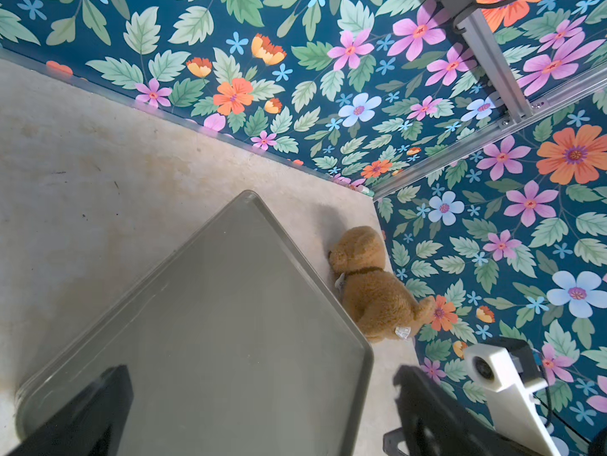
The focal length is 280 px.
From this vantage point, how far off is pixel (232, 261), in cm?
It's roughly 21.6 centimeters from the lens.

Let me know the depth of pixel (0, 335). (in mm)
241 millimeters, roughly.

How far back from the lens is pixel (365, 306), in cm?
It's 58.6 centimeters away.

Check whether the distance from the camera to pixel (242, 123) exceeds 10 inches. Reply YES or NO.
YES

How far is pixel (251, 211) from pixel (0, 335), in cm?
Estimated: 27.3 centimeters.

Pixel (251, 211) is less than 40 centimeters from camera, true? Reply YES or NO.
YES

